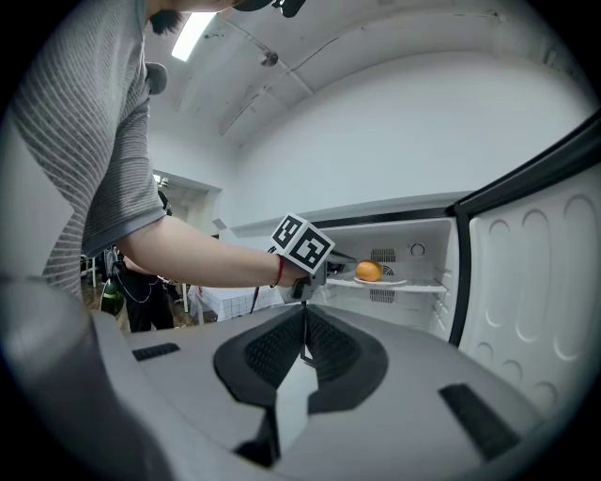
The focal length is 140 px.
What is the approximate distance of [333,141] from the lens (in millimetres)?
1165

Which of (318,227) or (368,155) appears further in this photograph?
(368,155)

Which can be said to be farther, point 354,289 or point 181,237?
point 354,289

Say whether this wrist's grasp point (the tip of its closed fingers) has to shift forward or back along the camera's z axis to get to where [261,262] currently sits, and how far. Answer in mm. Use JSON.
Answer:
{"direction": "forward", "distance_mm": 111}

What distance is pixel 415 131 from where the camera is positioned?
29.15 inches

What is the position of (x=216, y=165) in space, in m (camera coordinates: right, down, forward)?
(-1.545, -1.253, 2.148)

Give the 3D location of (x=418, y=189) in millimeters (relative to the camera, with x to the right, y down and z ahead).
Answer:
(744, -305, 751)

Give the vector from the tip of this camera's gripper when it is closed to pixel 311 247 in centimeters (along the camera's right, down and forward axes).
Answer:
(1.9, -3.6, 11.4)

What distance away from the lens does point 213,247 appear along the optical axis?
0.614 ft

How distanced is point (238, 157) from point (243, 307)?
2.65 meters

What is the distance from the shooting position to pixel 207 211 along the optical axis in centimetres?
267.0

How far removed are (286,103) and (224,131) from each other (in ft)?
4.17

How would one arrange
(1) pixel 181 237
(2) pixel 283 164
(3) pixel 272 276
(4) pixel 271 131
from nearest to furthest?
(1) pixel 181 237
(3) pixel 272 276
(2) pixel 283 164
(4) pixel 271 131

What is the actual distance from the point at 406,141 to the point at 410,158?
0.501 feet

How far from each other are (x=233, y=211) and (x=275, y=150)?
47.06 inches

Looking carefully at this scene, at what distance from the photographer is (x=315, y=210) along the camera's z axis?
1219 millimetres

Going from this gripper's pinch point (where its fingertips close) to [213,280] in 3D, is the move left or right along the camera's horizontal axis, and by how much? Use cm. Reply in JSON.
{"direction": "left", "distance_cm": 12.6}

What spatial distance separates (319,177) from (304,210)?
33.6cm

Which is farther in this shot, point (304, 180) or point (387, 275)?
point (304, 180)

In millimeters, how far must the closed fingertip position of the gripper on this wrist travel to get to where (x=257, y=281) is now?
131

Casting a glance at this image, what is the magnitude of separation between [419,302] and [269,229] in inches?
62.57

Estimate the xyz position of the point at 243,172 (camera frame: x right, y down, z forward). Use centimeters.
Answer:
(-100.6, -107.7, 217.7)

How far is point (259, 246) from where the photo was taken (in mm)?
1799

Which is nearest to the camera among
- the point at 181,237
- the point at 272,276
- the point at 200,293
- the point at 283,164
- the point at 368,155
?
the point at 181,237

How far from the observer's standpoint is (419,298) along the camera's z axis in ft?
1.26

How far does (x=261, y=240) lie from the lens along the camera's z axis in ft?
5.84

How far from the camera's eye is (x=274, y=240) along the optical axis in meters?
0.25
